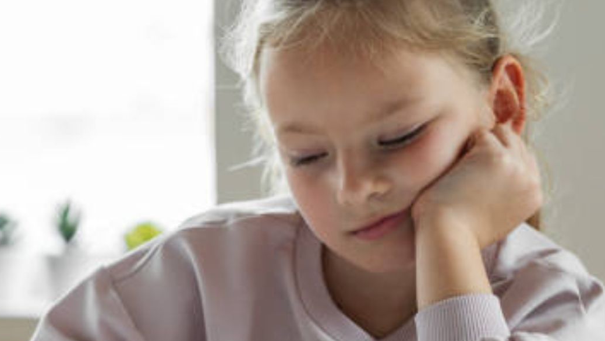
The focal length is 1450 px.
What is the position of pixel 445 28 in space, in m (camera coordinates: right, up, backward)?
(0.12, 0.12, -1.19)

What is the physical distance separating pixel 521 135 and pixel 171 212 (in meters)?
1.12

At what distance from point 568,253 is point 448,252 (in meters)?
0.20

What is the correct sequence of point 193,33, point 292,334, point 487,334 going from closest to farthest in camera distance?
point 487,334, point 292,334, point 193,33

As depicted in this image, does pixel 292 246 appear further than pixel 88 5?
No

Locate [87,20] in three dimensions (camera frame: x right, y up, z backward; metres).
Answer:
(-0.36, 0.25, -2.39)

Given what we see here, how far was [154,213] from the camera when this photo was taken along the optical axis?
7.80 feet

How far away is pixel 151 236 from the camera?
207cm

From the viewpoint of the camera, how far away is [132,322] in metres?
1.25

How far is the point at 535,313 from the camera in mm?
1181

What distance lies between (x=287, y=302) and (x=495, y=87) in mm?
260

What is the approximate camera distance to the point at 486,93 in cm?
124

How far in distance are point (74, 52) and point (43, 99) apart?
0.33ft

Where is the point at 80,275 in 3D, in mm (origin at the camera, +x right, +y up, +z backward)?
(-346, -163, -2242)

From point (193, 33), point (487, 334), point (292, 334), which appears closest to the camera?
point (487, 334)

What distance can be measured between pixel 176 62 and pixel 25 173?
34cm

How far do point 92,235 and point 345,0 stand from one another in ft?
4.24

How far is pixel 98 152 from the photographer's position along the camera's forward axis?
2.41 m

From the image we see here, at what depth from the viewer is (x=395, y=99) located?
111cm

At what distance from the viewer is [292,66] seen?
44.3 inches

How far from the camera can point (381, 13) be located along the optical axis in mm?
1154

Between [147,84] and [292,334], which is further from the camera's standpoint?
[147,84]

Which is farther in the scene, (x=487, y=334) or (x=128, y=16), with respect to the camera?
(x=128, y=16)
